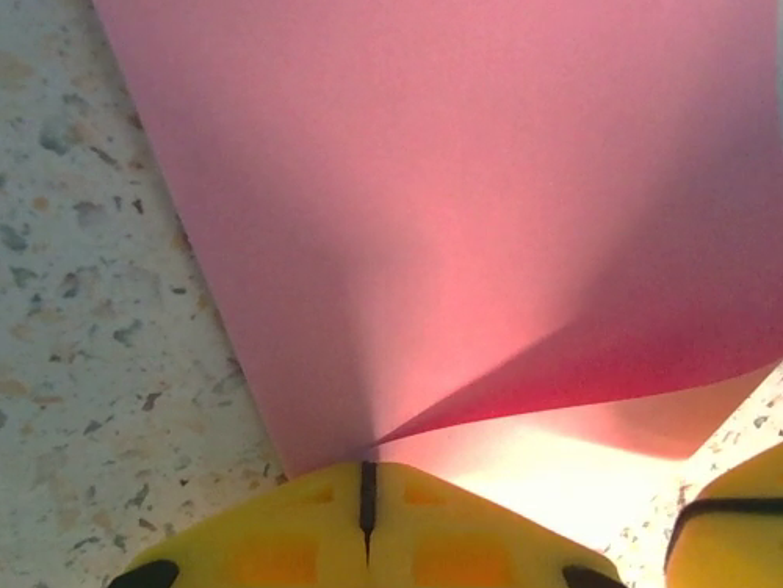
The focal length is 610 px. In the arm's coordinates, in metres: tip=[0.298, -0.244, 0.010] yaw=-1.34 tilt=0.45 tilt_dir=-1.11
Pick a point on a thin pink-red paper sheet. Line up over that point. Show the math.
Thin pink-red paper sheet: pixel (465, 132)
Going straight down, the gripper lands at: (363, 489)
Gap right in the image ≈ 0.015 m
Gap up in the image ≈ 0.053 m
Image right, in the arm's axes = (cos(yaw), sin(yaw)) = (cos(-1.34), sin(-1.34)) = (0.229, -0.973)
Image up, in the arm's axes = (-sin(yaw), cos(yaw)) = (0.973, 0.229)
Move = gap right × image right + gap up × image up = 0.015 × (0.229, -0.973) + 0.053 × (0.973, 0.229) = (0.055, -0.002) m
New position = tip + move = (0.298, -0.244) + (0.055, -0.002) = (0.353, -0.246) m
Distance to move = √(0.055² + (-0.002)²) = 0.055 m
Already lined up (within 0.02 m)? 0.055 ≥ 0.02, so no
